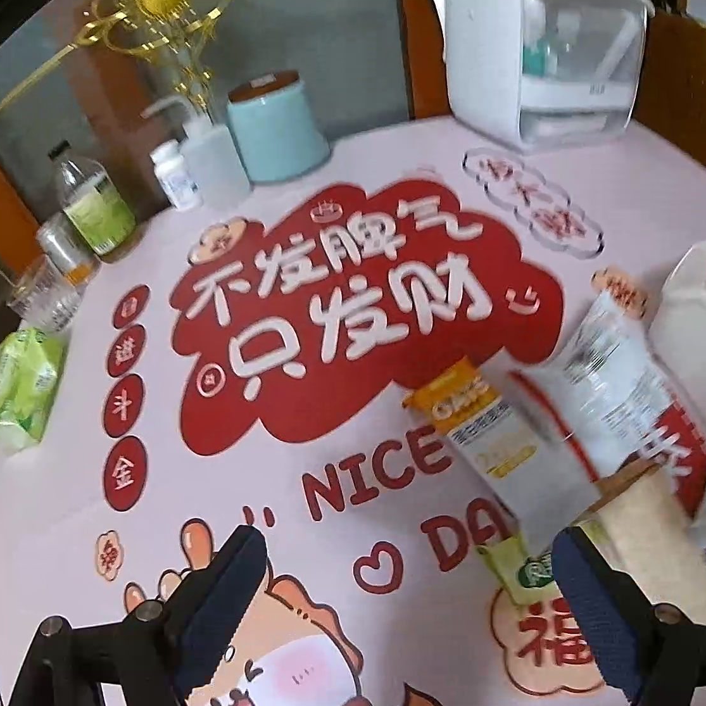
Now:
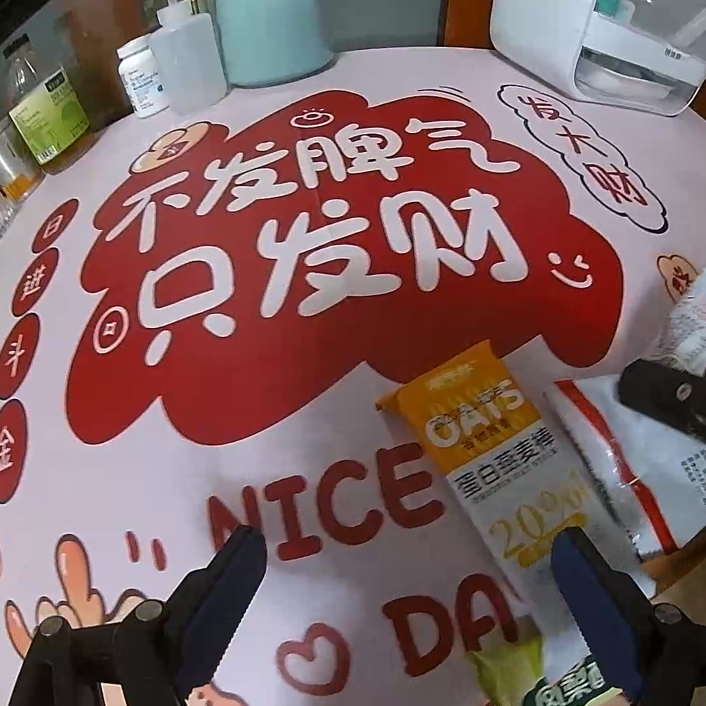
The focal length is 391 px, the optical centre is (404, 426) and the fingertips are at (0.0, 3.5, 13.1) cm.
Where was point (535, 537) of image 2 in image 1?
[511, 469]
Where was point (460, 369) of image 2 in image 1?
[450, 375]
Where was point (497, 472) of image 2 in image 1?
[480, 431]
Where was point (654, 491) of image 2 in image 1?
[584, 440]
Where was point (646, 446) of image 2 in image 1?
[575, 410]
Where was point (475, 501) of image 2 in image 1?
[470, 452]
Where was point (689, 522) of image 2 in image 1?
[613, 459]
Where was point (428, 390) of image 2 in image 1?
[431, 390]
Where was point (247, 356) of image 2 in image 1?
[317, 388]
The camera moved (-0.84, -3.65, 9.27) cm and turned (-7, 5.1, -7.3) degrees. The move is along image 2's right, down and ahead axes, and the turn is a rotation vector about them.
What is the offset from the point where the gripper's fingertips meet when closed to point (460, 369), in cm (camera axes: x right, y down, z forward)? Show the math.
Same point in image 1: (450, 375)
Lens distortion: small
Corrected for the turn = (450, 375) rotated by (7, -5.1, 7.3) degrees = (425, 330)
Shift in y = 330 - 369 = -39 px
Pixels from centre = 330 - 426 = -96 px
Depth = (focal length * move down - pixels from centre * move ahead) / shift = (391 * (-3.65) - (-96) * 9.27) / (-39) = (-1427.15 - (-889.92)) / (-39) = -537.23 / (-39) = 13.8 cm
Right of the camera = (x - centre x) * depth / focal length = (460 - 404) * 13.8 / 391 = 2.0 cm
Down from the camera = (y - centre y) * depth / focal length = (369 - 426) * 13.8 / 391 = -2.0 cm
From the fingertips = (right, down, depth) - fingertips = (2.0, -2.0, 13.8) - (0.0, 3.5, 13.1) = (2.0, -5.5, 0.7) cm
Between the fingers? no
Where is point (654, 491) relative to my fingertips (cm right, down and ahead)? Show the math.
Same point in image 1: (584, 440)
Lens distortion: too large to triangulate
Depth by eye ≈ 11.6 cm
Right of the camera ≈ 8.8 cm
Down from the camera ≈ 2.3 cm
From the fingertips = (right, down, depth) - fingertips = (8.8, 2.3, 11.6) - (0.0, 3.5, 13.1) = (8.8, -1.2, -1.5) cm
Between the fingers? no
